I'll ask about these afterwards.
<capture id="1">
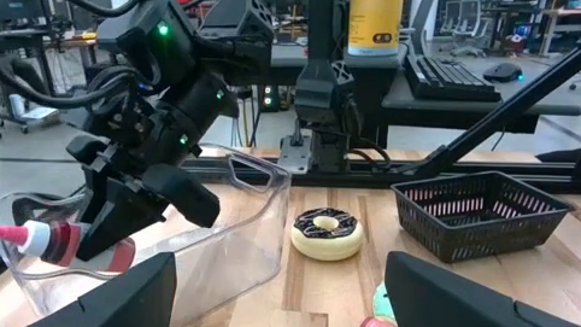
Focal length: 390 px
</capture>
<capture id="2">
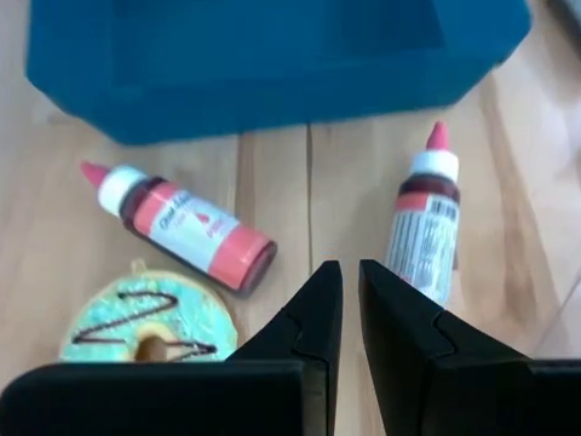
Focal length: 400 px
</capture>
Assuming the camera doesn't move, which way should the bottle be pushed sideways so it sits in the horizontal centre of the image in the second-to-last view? right
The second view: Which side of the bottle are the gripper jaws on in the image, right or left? right
